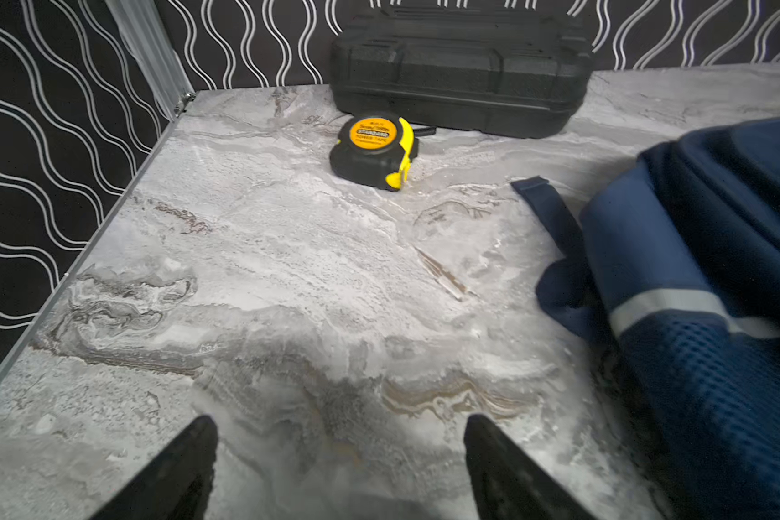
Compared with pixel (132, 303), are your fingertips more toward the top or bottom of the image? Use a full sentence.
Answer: The fingertips are closer to the bottom edge than pixel (132, 303).
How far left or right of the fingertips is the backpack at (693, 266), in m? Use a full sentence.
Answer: Seen from the wrist camera, the backpack at (693, 266) is offset from the fingertips by 0.184 metres to the right.
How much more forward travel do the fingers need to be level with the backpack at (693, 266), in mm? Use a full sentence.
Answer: In the pointing direction, the distance still to close between the jaws and the backpack at (693, 266) is 81 millimetres.
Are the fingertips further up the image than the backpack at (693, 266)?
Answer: No.
